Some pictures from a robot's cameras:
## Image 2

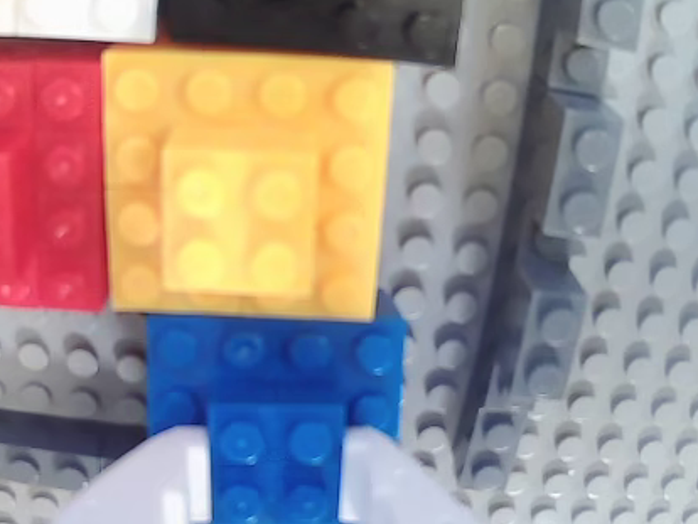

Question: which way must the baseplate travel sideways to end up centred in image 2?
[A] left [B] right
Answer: [A] left

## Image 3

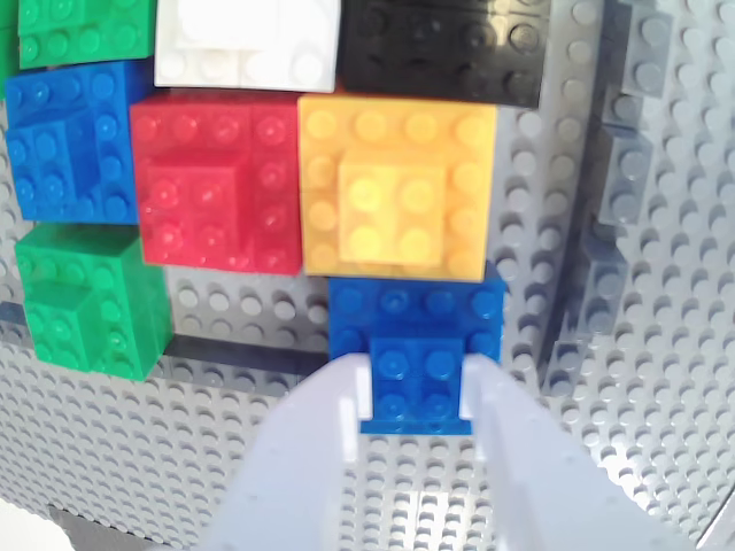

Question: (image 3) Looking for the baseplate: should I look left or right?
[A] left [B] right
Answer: [B] right

